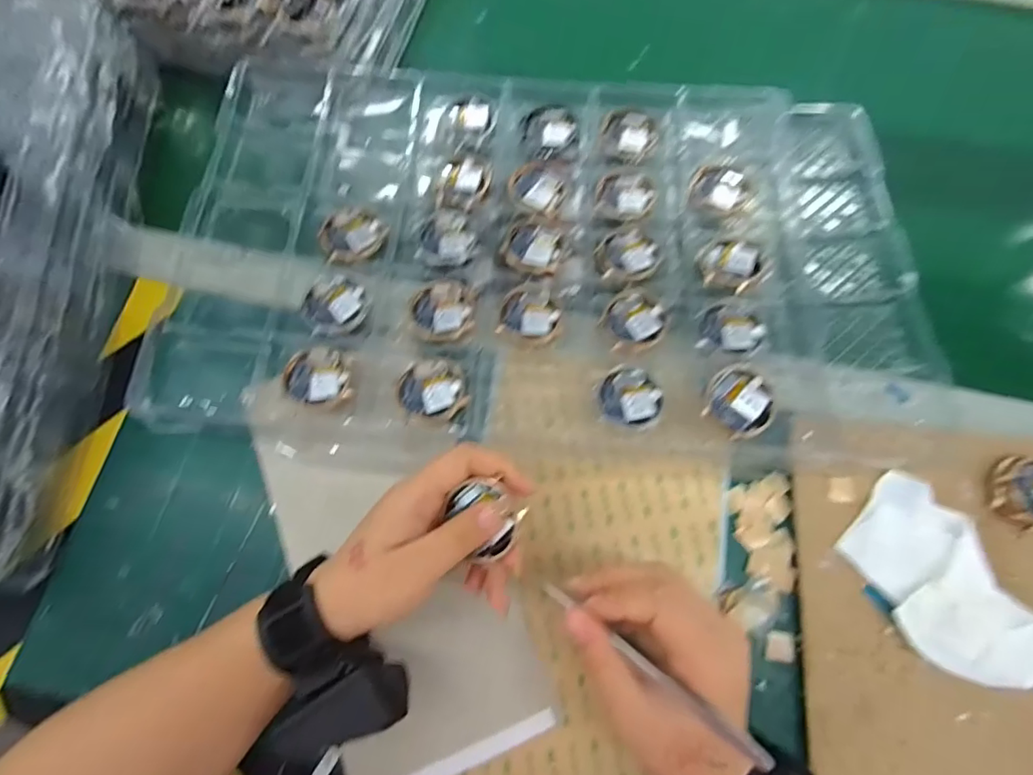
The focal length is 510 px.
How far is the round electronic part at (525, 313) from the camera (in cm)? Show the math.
Endpoints: (501, 305), (560, 321)
Physical size: about 4.4 cm
Size in pixels = sqrt((560 - 501)^2 + (321 - 305)^2) = 61 px
Depth = focal length * physical size / size in pixels = 510 * 4.4 / 61 = 36.8 cm
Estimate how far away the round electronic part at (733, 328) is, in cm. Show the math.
Endpoints: (698, 328), (768, 329)
Physical size: about 4.7 cm
Size in pixels = sqrt((768 - 698)^2 + (329 - 328)^2) = 70 px
Depth = focal length * physical size / size in pixels = 510 * 4.7 / 70 = 34.2 cm
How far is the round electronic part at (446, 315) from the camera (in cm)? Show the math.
Endpoints: (409, 311), (475, 311)
Physical size: about 4.6 cm
Size in pixels = 475 - 409 = 66 px
Depth = focal length * physical size / size in pixels = 510 * 4.6 / 66 = 35.5 cm
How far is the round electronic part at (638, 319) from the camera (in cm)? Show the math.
Endpoints: (601, 319), (667, 319)
Physical size: about 4.6 cm
Size in pixels = 667 - 601 = 66 px
Depth = focal length * physical size / size in pixels = 510 * 4.6 / 66 = 35.5 cm
